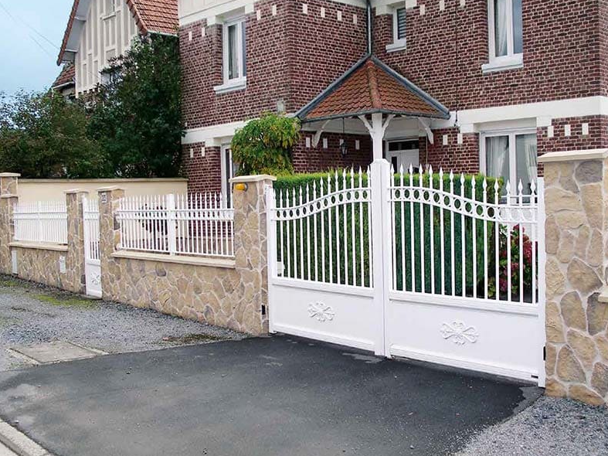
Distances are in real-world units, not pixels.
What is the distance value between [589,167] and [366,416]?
277 cm

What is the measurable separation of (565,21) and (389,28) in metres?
4.58

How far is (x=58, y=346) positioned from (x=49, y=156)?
11.4 m

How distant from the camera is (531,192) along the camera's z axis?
6.86m

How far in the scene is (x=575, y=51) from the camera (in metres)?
14.7

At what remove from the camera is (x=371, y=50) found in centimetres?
1855

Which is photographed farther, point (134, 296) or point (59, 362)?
point (134, 296)

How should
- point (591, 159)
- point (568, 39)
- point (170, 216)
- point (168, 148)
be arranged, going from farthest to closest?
point (168, 148) → point (568, 39) → point (170, 216) → point (591, 159)

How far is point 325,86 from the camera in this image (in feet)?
59.3

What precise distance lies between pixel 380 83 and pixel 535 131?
351cm

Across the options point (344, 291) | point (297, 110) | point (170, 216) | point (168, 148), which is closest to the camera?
point (344, 291)

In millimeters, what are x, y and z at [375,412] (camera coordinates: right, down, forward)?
(607, 1557, 6599)

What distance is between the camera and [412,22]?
1744 cm

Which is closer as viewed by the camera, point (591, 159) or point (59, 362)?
point (591, 159)

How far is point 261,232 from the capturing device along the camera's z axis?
10.2m

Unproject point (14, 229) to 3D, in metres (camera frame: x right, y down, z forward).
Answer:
(-6.79, 0.03, 18.58)

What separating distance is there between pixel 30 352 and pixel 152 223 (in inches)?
137

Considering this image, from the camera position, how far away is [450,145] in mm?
16652

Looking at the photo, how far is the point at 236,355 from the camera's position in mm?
9020

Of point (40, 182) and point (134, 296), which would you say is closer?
point (134, 296)

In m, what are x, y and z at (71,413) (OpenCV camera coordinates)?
(-2.07, 1.65, 7.02)

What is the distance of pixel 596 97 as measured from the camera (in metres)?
14.4

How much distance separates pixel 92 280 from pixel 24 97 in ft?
26.9
